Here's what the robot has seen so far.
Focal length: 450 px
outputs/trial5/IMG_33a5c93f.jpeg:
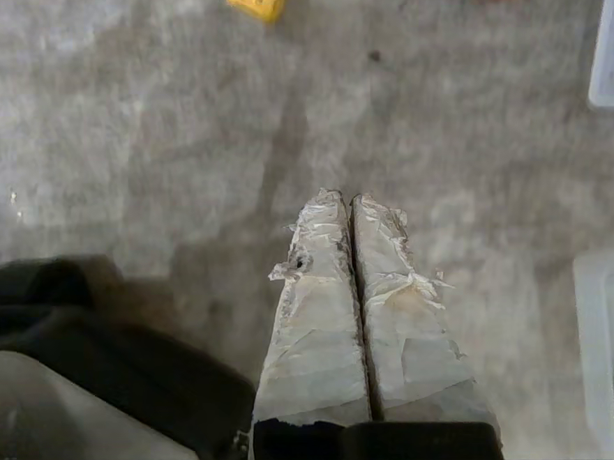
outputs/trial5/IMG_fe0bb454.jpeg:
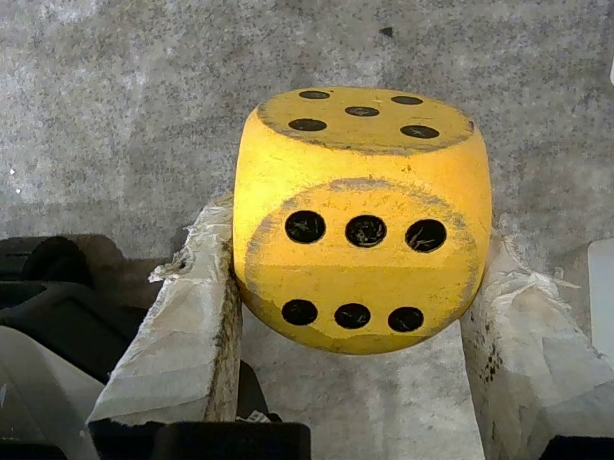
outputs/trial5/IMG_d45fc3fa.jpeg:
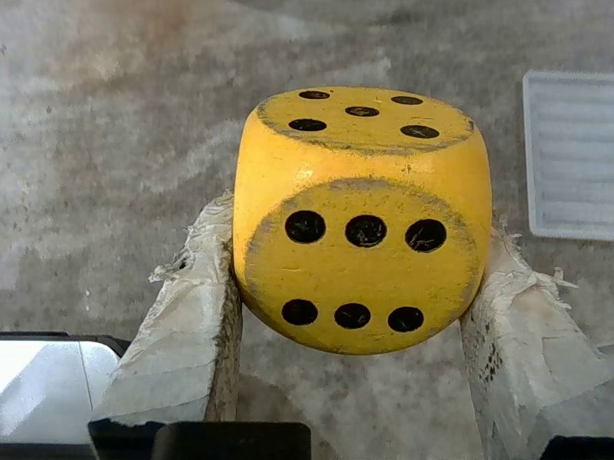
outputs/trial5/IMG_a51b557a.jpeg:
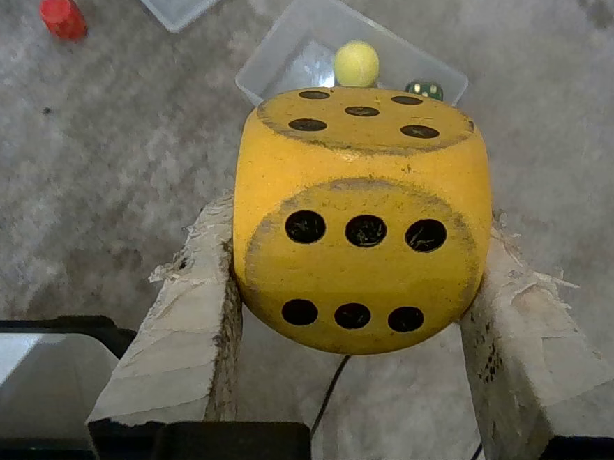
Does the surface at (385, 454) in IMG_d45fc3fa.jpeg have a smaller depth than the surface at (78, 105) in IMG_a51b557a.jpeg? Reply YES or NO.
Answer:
YES
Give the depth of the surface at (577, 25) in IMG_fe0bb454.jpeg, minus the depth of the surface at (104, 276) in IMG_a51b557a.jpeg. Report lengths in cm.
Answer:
-20.3 centimetres
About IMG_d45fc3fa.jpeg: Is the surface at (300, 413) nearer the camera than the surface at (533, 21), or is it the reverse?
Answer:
The surface at (300, 413)
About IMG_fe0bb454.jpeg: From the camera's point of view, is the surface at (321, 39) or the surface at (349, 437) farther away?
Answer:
The surface at (349, 437)
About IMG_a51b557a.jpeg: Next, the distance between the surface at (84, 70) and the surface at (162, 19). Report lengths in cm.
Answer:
14.7 centimetres
